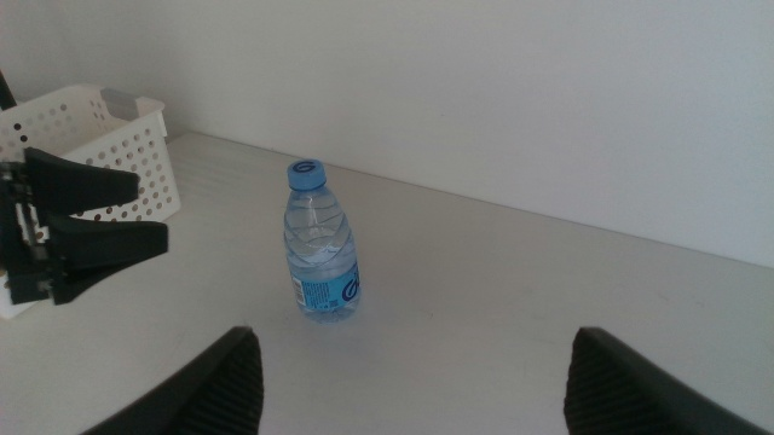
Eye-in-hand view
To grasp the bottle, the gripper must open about 2.5 inches.
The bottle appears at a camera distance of 19.0 inches.
